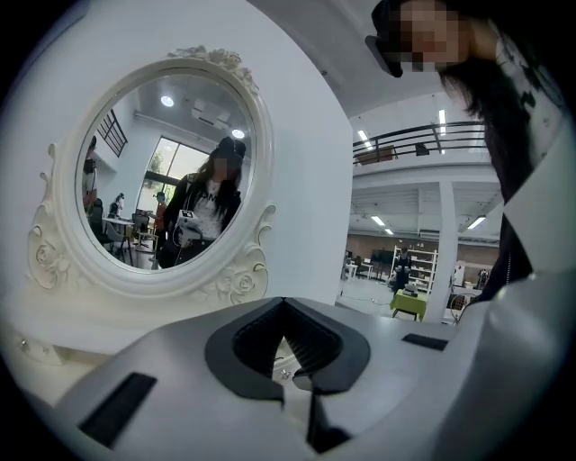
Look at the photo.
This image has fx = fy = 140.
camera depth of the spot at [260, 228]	14.6 in
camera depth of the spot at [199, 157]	10.5 in
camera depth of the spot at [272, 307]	3.4 in
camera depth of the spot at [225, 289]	12.3 in
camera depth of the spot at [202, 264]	10.8 in
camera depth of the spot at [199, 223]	11.2 in
